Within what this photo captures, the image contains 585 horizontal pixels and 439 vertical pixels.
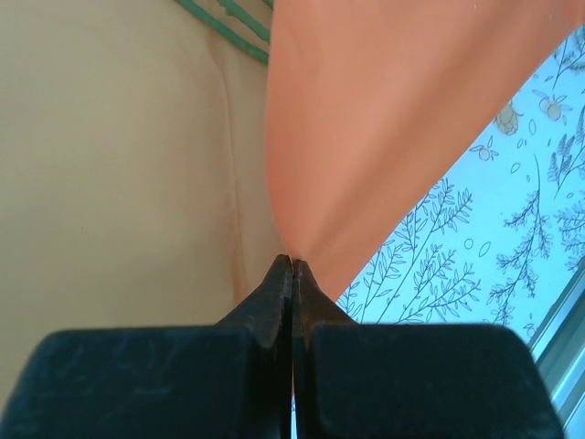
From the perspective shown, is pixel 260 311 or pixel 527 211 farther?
pixel 527 211

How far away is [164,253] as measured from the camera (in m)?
0.168

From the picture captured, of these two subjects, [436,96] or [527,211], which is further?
[527,211]

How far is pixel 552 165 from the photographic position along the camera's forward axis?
0.226 metres

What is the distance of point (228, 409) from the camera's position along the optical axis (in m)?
0.031

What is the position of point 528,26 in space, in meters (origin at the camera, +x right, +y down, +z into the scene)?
(0.147, -0.119, 0.218)

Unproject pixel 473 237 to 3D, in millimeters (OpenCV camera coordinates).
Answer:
(108, 10, 208)

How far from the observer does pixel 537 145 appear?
0.738 ft

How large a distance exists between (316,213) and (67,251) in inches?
4.47

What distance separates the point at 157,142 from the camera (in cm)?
17.2

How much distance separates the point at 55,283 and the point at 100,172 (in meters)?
0.053

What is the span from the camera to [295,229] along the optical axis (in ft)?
0.532

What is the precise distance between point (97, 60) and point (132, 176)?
5.8 cm

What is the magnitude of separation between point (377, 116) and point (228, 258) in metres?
0.103

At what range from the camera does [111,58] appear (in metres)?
0.170

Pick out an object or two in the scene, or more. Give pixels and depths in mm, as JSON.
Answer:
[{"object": "paper", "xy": [384, 120], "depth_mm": 184}]

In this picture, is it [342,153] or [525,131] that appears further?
[525,131]

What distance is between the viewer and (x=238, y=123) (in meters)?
0.182
